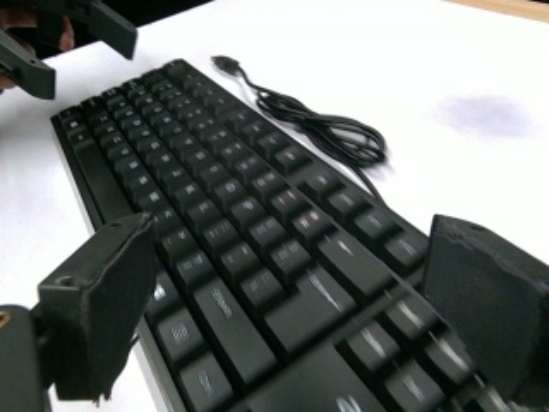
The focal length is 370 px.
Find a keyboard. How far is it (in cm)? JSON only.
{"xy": [290, 325], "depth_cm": 14.6}
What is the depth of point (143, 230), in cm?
8.2
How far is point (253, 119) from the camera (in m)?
0.25
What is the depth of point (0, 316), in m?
0.06
